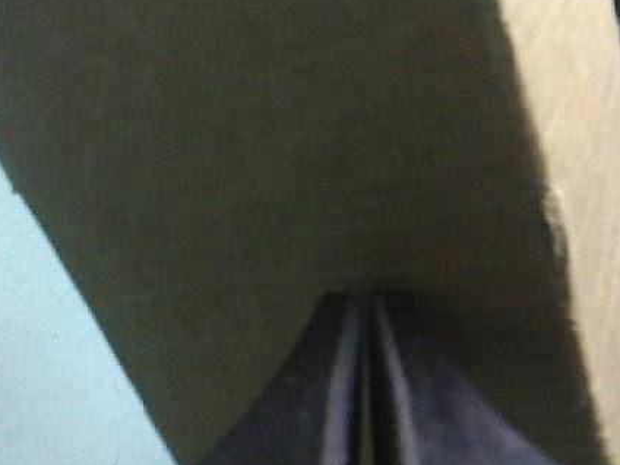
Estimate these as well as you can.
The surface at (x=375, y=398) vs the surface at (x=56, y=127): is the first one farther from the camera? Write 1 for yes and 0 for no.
0
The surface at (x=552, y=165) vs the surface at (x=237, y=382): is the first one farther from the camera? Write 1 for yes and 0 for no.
0
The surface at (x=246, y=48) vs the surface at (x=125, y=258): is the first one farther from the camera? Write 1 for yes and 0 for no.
0
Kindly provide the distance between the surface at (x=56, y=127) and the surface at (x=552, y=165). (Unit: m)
0.084 m.
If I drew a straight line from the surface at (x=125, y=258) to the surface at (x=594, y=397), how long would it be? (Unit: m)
0.085 m.
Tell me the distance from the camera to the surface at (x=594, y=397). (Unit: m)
0.112 m.
